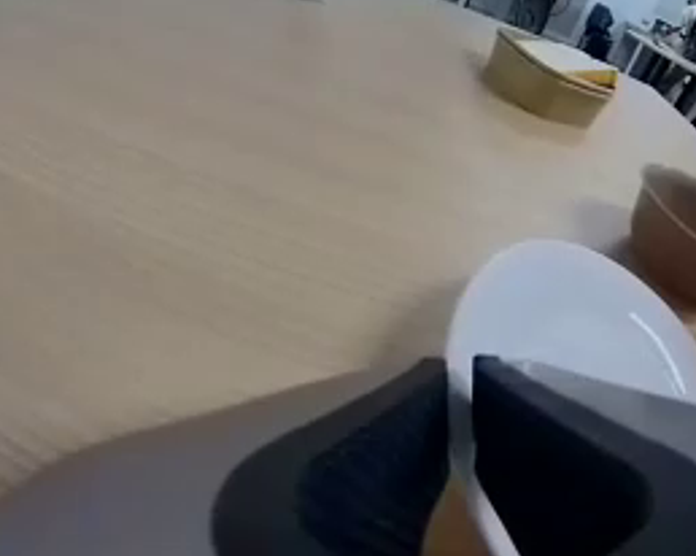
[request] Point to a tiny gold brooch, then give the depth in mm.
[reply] No tiny gold brooch in view, so I can't say.
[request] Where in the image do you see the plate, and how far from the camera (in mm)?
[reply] x=586, y=317, 159 millimeters
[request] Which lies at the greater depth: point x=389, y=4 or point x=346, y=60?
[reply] My answer is point x=389, y=4.
